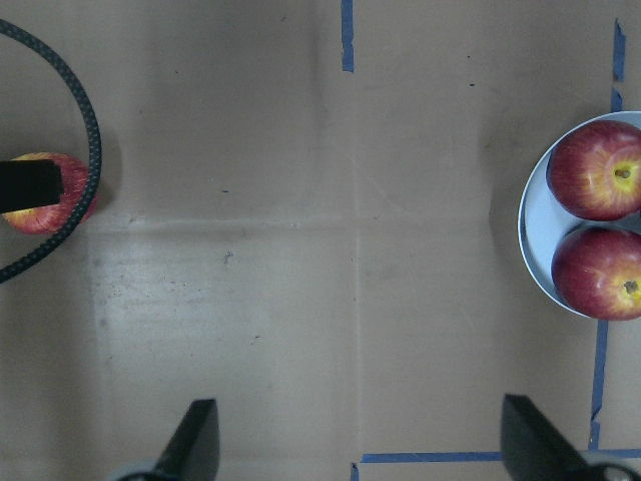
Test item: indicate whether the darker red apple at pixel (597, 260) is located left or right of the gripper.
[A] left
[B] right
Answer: [B]
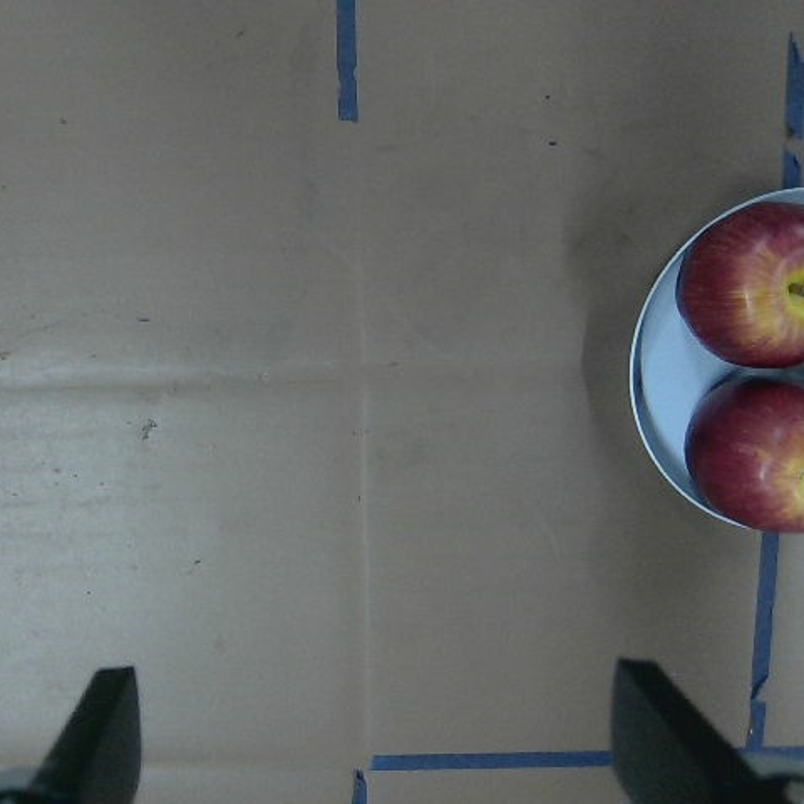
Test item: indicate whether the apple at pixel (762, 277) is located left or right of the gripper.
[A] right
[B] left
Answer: [A]
